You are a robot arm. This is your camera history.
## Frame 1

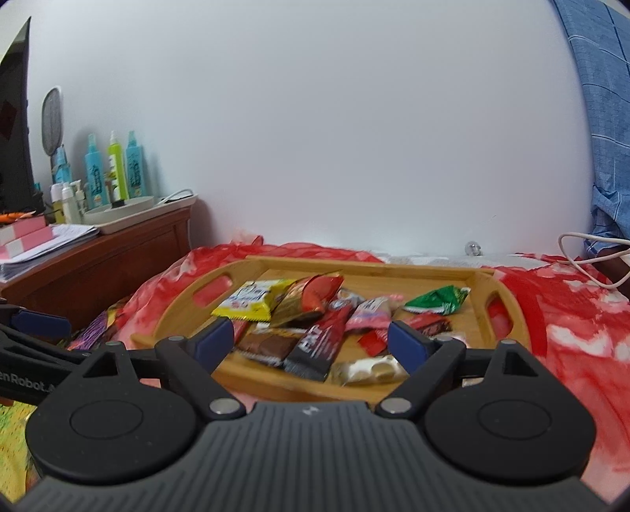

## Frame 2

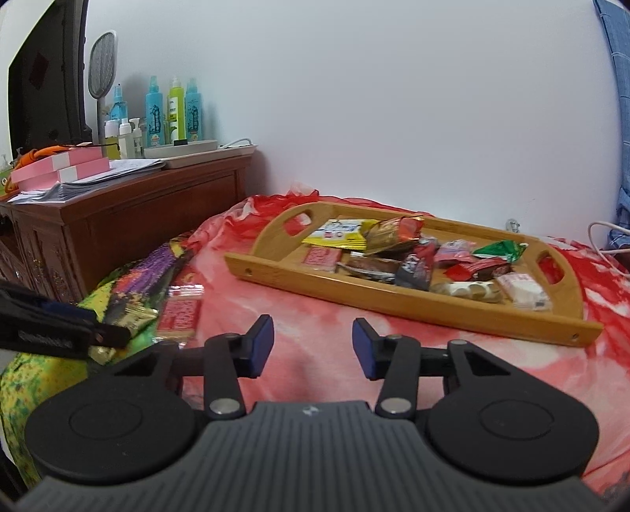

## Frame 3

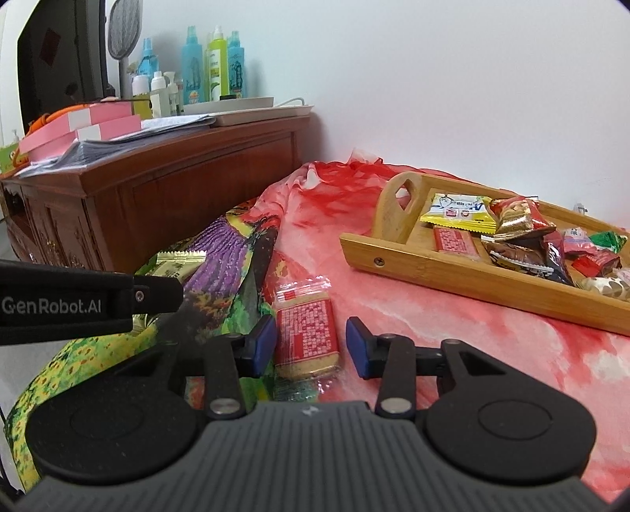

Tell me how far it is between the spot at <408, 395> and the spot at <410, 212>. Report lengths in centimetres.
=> 24.3 cm
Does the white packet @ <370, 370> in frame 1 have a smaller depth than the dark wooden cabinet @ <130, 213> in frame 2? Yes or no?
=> Yes
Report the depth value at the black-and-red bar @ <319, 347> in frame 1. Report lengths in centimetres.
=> 24.0 cm
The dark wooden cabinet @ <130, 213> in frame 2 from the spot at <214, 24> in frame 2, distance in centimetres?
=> 62.6 cm
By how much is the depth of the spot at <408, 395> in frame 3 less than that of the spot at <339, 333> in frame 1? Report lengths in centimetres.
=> 19.8 cm
